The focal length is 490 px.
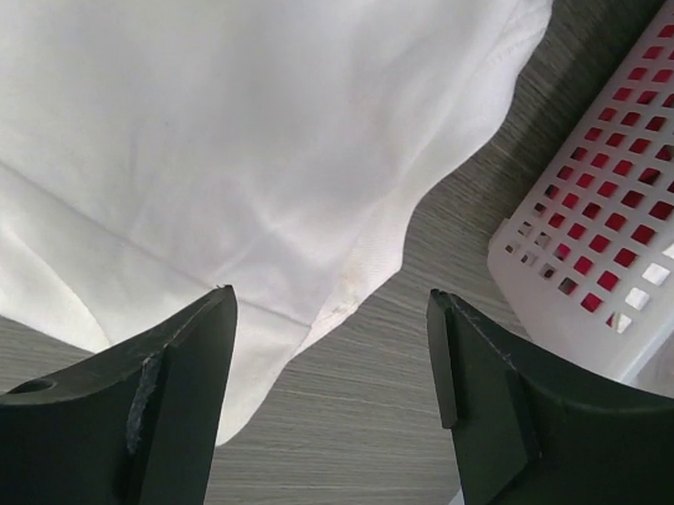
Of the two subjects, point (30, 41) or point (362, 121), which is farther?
point (362, 121)

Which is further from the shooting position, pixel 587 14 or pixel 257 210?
pixel 587 14

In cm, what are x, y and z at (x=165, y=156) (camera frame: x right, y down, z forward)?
(-5.8, -3.3, 16.5)

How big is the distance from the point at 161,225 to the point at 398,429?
21.0 centimetres

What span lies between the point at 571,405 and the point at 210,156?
0.143m

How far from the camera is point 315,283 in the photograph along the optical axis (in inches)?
8.58

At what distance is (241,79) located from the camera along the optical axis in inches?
6.42

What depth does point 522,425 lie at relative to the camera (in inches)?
3.10

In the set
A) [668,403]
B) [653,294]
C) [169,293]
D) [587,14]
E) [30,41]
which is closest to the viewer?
[668,403]

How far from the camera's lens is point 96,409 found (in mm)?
67

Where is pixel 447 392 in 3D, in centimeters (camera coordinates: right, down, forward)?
(3.0, 3.8, 13.5)

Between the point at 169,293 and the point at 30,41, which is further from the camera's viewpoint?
the point at 169,293

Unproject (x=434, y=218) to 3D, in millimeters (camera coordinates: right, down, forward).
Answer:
(47, -16, 235)

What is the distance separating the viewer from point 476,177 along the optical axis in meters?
0.233

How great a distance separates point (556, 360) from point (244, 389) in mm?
162

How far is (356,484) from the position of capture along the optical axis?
1.063ft

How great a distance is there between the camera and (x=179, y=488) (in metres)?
0.101

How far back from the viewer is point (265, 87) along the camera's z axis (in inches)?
6.61

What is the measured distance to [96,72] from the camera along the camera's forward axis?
0.144m

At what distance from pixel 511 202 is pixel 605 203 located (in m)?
0.059

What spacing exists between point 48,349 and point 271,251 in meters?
0.091

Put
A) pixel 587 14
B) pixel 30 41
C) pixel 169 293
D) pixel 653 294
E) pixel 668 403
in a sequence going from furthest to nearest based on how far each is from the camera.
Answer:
pixel 587 14
pixel 169 293
pixel 653 294
pixel 30 41
pixel 668 403

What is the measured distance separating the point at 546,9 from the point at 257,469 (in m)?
0.255
